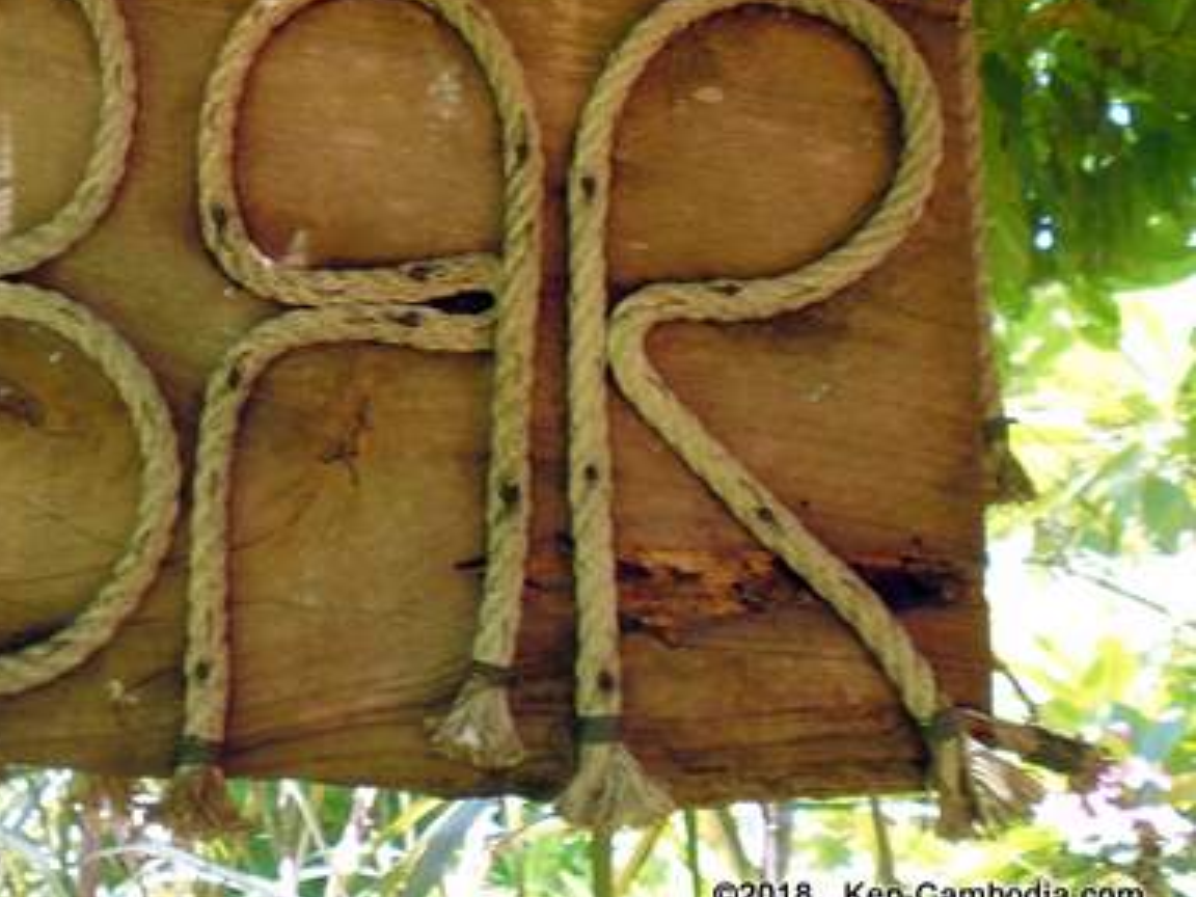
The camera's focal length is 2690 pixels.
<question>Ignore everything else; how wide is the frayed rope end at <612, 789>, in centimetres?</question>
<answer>4.2 cm</answer>
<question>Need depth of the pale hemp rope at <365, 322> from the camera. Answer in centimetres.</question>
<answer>111.2 cm</answer>
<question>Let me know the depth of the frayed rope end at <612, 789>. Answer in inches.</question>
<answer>41.5 in</answer>
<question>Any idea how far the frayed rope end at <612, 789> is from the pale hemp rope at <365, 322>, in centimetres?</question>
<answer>21.3 cm</answer>
